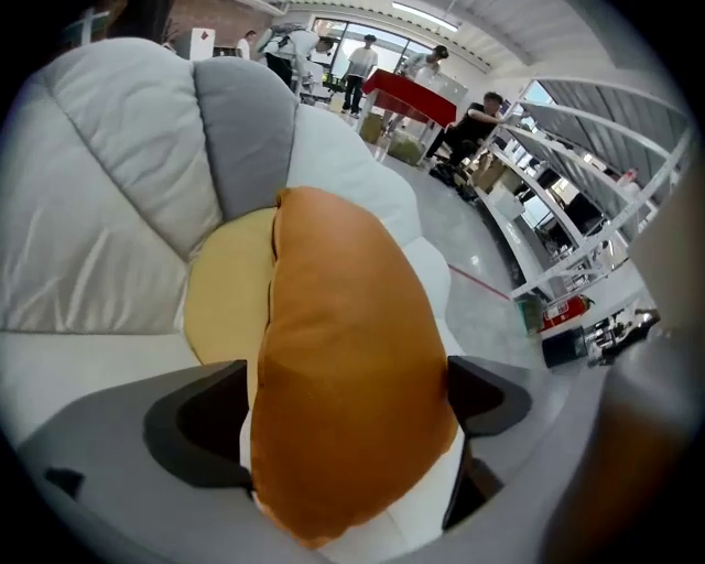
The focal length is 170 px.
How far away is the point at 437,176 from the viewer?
154.9 cm

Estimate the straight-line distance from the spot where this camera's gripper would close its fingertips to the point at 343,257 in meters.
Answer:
0.075

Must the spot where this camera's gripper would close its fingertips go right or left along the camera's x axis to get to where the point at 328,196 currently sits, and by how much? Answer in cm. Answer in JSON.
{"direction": "left", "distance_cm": 3.6}

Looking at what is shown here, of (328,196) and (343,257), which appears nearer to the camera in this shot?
(343,257)

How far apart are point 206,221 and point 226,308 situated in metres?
0.157

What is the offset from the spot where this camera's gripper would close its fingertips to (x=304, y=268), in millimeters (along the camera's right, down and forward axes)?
(-43, -63, 12)

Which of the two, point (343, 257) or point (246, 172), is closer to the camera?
point (343, 257)

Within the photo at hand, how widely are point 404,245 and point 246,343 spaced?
34.7 cm

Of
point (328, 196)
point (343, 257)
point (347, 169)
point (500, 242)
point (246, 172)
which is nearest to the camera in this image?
point (343, 257)

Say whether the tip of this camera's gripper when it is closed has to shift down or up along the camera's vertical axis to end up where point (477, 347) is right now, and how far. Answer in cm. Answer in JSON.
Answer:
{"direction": "down", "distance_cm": 22.8}

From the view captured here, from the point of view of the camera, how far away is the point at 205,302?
0.183 m

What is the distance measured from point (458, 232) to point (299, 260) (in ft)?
3.996

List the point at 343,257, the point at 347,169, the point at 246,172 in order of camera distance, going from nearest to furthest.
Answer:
the point at 343,257 → the point at 246,172 → the point at 347,169

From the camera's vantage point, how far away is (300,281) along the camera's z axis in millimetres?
116

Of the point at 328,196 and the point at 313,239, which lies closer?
the point at 313,239

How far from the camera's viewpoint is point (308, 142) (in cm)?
28.8

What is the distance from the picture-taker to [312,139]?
0.288m

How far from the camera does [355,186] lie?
0.326m

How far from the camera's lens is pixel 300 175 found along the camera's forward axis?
12.09 inches

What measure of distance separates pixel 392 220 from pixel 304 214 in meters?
0.248

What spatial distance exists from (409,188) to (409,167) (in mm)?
1395

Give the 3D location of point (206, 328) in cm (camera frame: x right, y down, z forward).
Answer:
(-18.7, 6.2, 16.9)

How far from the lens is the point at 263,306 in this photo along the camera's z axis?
21.1 centimetres

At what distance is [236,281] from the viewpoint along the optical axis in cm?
21.2

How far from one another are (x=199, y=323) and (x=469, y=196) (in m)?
2.149

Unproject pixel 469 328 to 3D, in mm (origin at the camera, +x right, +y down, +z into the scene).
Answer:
(504, 206, 609)

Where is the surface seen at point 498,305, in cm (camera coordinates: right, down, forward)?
(84.6, 14.4, 77.1)
